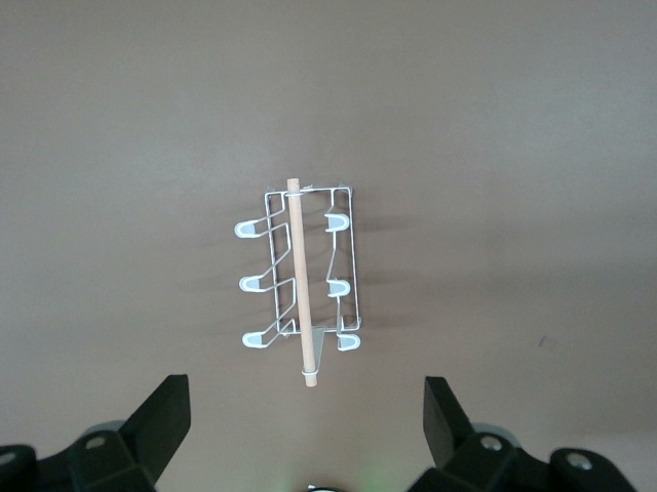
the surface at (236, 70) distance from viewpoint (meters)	0.599
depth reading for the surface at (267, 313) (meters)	0.657
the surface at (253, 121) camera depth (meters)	0.610
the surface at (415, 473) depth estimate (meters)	0.690
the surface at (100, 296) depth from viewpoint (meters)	0.664
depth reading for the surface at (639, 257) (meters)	0.615
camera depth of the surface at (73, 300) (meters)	0.667
